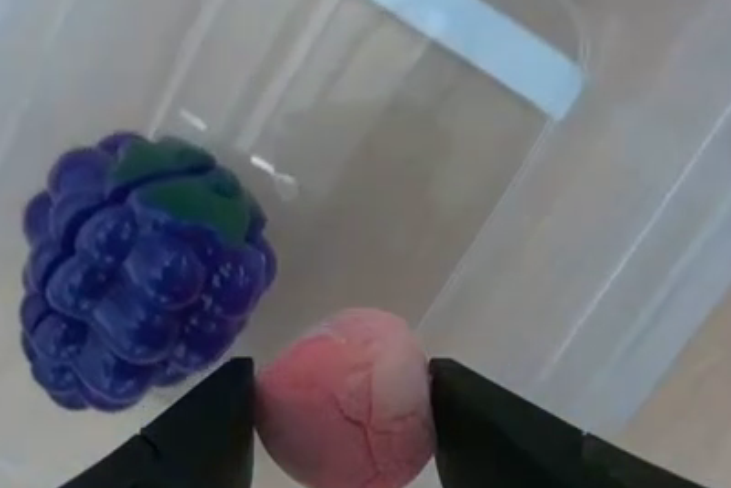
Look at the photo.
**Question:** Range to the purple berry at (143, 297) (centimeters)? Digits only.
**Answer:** 10.5

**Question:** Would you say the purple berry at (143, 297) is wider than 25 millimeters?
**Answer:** Yes.

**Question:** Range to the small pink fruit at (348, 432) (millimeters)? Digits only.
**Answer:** 89

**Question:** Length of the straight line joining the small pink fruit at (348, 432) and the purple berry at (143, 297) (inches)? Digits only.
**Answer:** 1.7

